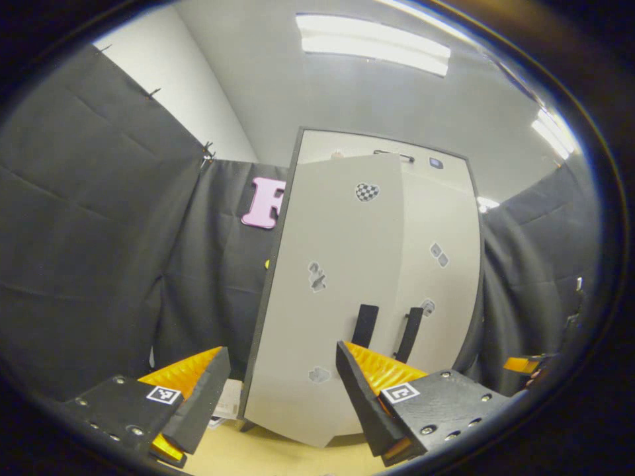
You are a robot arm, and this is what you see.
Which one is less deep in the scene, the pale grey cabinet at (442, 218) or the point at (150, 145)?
Should be the pale grey cabinet at (442, 218).

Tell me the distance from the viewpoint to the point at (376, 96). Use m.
It's 1.468 m away.

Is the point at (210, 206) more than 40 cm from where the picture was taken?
Yep.

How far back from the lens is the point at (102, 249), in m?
About 0.474 m.

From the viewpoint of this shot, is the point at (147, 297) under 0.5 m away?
Nope.

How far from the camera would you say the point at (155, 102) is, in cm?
It's roughly 60.3 cm from the lens.

